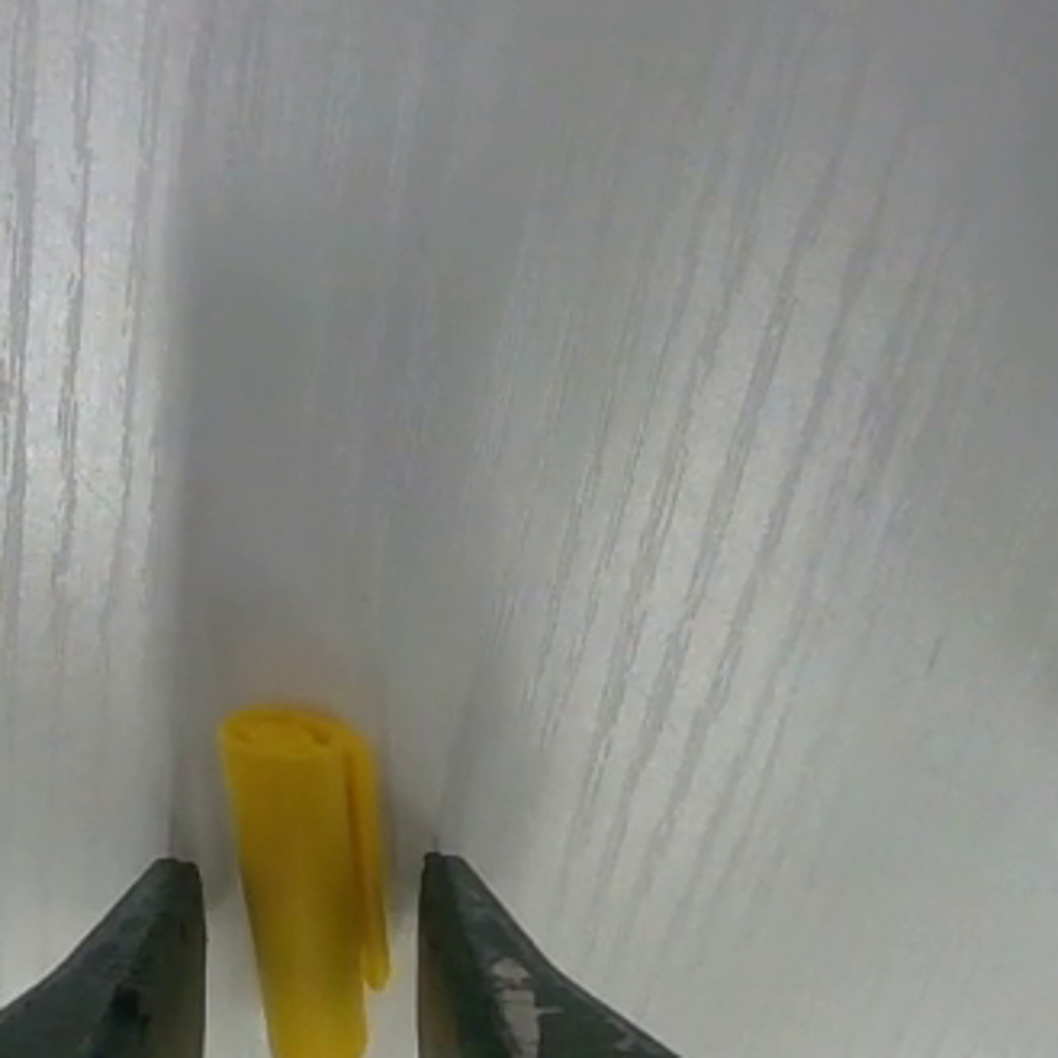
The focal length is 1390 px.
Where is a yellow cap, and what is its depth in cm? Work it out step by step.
Location: (297, 760)
Opposite edges: (244, 899), (380, 876)
Size in the image = √((380 − 244)² + (899 − 876)²) = 138 px
Real size ≈ 1.5 cm
Distance = focal length × real size ÷ size in the image = 1390 × 1.5 ÷ 138 = 15.1 cm
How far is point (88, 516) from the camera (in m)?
0.13
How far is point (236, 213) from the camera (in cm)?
12.0
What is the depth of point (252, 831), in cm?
14.3
